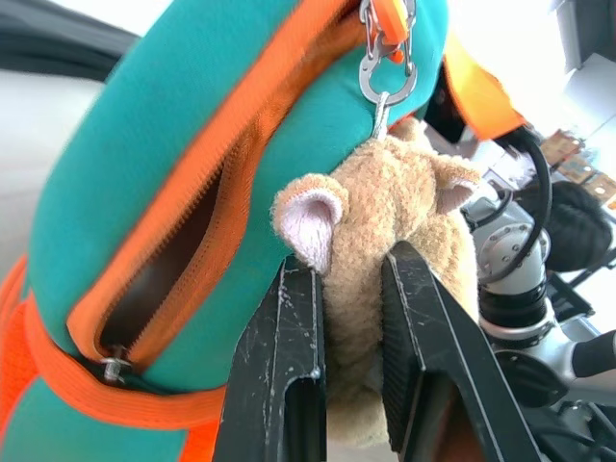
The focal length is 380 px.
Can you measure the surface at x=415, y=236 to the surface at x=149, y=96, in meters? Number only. 0.068
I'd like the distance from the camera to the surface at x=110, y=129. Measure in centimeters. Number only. 8.2
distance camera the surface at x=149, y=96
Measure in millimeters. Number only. 80
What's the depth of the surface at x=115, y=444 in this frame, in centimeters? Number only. 10.3
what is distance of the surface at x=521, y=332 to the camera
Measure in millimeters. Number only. 328
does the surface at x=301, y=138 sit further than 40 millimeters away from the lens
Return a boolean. True
